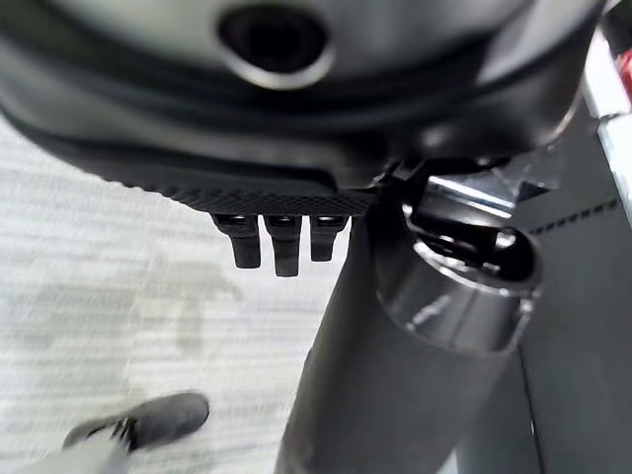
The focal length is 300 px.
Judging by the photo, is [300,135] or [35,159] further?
[35,159]

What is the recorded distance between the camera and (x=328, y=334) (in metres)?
0.099

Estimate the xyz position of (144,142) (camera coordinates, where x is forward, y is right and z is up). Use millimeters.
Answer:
(57, -35, 20)

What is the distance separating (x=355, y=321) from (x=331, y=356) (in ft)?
0.060

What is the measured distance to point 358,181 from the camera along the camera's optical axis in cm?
7.1

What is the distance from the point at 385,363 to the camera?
82 mm

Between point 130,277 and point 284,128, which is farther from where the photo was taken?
point 130,277

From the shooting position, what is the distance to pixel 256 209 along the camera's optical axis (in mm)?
91

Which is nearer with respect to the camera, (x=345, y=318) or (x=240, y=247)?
(x=345, y=318)

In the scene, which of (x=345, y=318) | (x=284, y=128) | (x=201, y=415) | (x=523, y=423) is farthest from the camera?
(x=523, y=423)

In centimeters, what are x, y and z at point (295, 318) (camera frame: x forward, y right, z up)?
(62.3, -7.2, -14.8)

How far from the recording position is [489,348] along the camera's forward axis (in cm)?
7.6

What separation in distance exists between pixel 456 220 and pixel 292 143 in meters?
0.045

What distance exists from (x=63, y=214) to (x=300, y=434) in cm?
59.3

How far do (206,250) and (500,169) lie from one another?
0.577 m

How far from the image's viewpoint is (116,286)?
0.506 metres

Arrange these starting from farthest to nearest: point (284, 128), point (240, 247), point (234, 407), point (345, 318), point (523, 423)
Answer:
point (523, 423) > point (234, 407) > point (240, 247) > point (345, 318) > point (284, 128)

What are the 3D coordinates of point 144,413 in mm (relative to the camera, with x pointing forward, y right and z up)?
(446, -276, -247)

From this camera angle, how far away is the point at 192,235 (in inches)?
22.47

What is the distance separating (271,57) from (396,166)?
35mm

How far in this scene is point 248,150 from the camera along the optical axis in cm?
6.0

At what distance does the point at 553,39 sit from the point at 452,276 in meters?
0.046

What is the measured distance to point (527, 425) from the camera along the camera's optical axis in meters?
0.622
